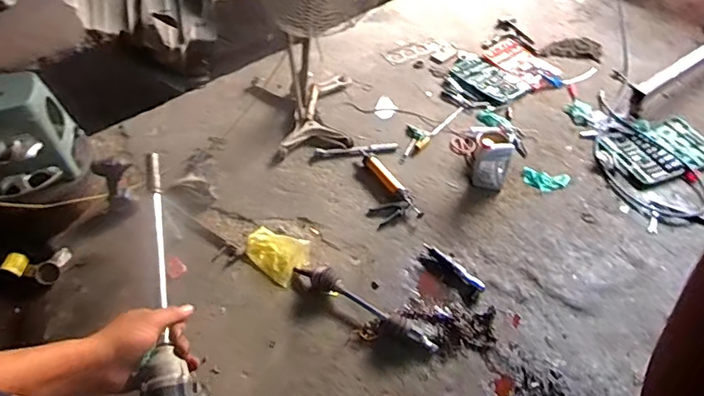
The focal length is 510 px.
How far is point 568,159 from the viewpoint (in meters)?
2.414

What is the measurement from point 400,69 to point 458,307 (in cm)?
149.9

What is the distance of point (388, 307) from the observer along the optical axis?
186.3cm

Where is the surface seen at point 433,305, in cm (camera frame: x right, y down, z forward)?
(29.3, 38.8, 186.0)

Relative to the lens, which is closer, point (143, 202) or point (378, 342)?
point (378, 342)

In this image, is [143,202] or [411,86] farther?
[411,86]

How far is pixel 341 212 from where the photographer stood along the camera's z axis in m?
2.148

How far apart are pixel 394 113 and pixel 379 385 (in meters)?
1.408

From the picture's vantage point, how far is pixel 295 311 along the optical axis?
1803 mm

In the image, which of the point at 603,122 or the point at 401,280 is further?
the point at 603,122

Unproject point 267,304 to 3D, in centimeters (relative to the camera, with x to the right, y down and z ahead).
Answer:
(-29.7, 37.4, 181.3)

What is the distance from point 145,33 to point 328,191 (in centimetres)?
128.9

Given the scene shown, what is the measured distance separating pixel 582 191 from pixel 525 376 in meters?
0.954

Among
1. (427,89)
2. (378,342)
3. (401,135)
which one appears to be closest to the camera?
(378,342)

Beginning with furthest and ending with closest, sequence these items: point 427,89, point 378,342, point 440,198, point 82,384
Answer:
point 427,89
point 440,198
point 378,342
point 82,384

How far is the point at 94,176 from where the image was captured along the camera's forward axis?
2.002 metres

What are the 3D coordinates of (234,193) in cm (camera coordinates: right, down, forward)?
(-49.8, -2.1, 218.2)

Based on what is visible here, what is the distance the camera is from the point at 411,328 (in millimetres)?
1728

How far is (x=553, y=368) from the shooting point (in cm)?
172.5

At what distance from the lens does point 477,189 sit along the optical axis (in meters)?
2.264

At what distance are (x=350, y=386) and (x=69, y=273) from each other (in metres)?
1.105

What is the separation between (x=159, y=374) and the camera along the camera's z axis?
0.599 m

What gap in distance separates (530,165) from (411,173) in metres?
0.586
